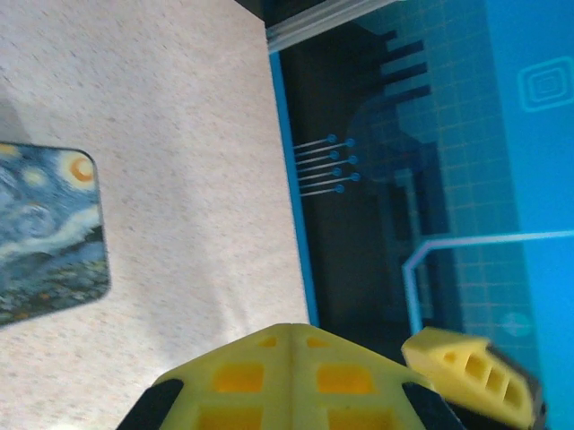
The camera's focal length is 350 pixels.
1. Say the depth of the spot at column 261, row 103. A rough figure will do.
699 millimeters
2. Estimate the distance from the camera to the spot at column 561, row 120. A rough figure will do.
560 millimeters
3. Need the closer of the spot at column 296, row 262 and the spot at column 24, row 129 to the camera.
The spot at column 24, row 129
